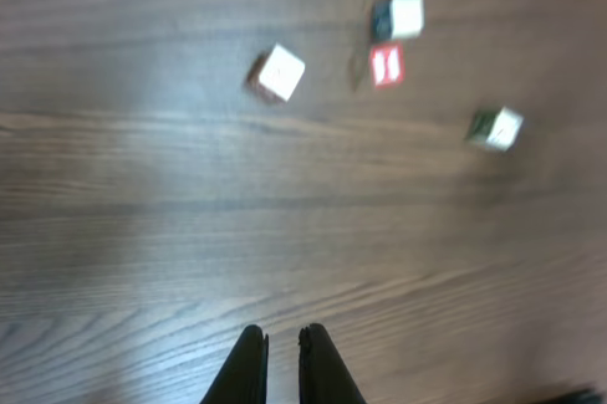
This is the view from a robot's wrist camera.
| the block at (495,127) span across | 43 millimetres |
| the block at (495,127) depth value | 399 millimetres |
